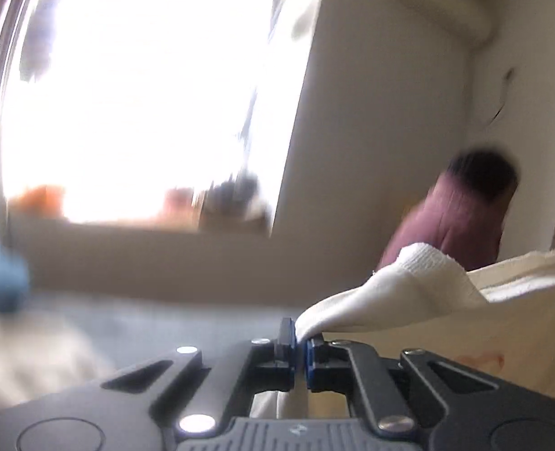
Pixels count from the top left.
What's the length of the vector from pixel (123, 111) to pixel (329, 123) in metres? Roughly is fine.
I get 1.4 m.
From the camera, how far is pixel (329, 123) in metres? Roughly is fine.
Roughly 1.7 m.
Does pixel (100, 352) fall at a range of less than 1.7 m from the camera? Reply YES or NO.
YES.
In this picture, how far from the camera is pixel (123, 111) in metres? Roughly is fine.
I'd say 2.0 m.
